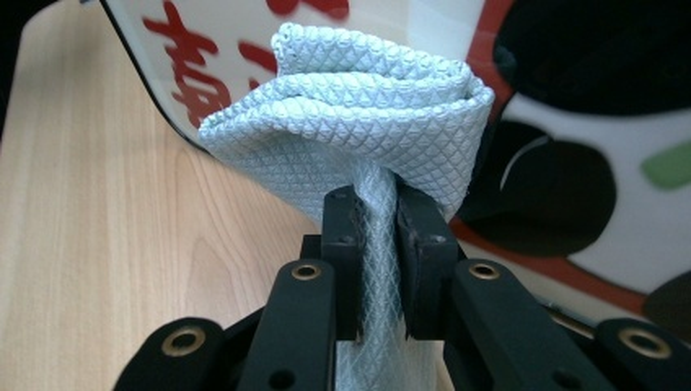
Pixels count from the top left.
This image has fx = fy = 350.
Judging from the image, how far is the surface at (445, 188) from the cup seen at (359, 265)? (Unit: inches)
Cup not found.
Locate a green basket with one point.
No green basket in view.
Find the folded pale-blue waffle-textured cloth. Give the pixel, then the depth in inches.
(359, 123), 3.2 inches
